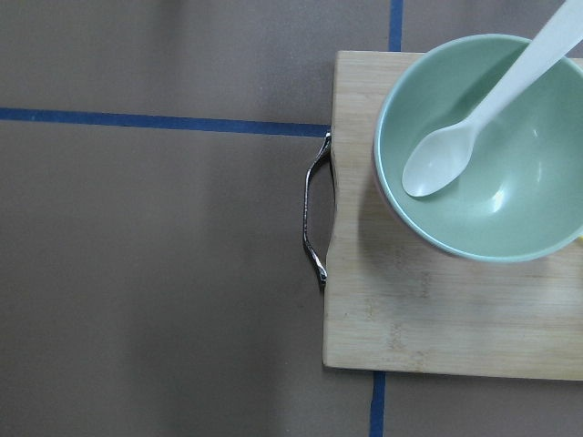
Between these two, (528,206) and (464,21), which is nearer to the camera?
(528,206)

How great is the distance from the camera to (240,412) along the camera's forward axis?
315mm

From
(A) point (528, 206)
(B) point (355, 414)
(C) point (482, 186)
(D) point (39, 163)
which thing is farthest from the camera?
(D) point (39, 163)

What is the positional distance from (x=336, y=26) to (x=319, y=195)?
5.42 inches

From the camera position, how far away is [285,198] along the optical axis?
0.328 m

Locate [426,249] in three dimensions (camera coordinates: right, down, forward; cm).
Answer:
(9.9, 2.4, 30.9)

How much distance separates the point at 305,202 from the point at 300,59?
0.116 m

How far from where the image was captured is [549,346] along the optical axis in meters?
0.302

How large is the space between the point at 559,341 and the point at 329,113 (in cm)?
23.9

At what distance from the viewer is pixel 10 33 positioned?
1.141 ft

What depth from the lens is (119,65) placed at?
1.121 feet

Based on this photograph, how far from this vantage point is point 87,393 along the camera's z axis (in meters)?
0.320

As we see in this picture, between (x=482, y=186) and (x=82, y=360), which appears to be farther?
(x=82, y=360)

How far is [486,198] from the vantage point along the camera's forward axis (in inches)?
11.42

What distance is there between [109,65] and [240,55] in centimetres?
10.6

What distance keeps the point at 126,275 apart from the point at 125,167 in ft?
0.278

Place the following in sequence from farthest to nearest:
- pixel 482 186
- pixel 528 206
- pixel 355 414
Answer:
pixel 355 414, pixel 482 186, pixel 528 206

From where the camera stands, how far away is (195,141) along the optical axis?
334 mm

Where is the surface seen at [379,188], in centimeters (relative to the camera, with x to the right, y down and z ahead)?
(5.4, -1.7, 26.0)

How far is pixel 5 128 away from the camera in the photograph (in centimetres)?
34.0

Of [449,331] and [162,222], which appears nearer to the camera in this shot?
[449,331]

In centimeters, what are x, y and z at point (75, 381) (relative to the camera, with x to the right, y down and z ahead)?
(-16.6, 12.6, 32.1)

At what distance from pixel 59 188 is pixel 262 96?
177mm
